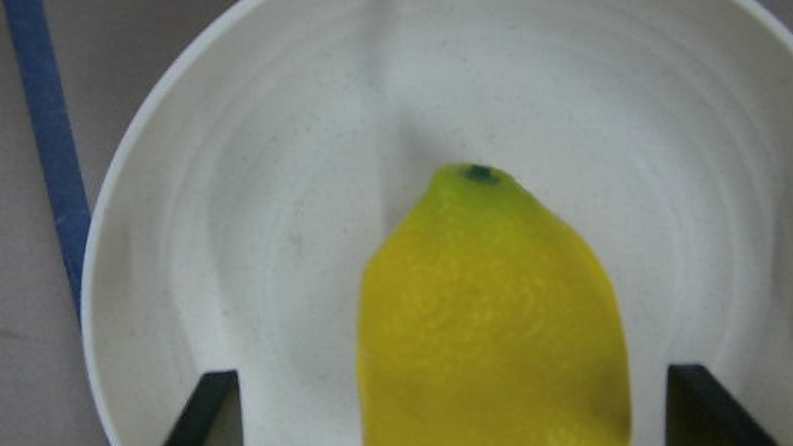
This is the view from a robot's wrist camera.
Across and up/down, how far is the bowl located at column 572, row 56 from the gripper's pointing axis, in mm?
Go 33 millimetres to the right and 75 millimetres up.
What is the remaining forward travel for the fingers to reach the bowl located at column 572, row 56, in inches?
Around 1.1 inches to go.
